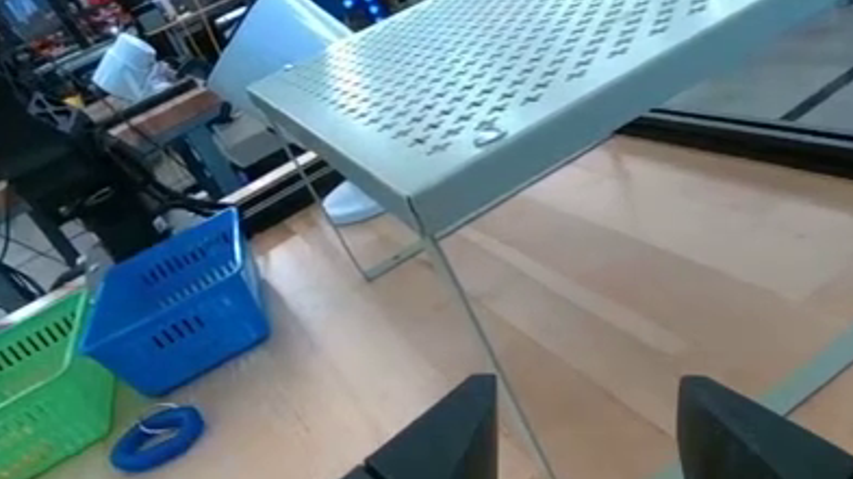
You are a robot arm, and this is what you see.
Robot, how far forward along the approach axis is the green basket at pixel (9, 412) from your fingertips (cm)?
I'd say 26.7cm.
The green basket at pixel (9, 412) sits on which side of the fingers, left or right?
I'd say left.
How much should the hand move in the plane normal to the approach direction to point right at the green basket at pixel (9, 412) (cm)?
Move the gripper 32.2cm to the left and 16.2cm down.
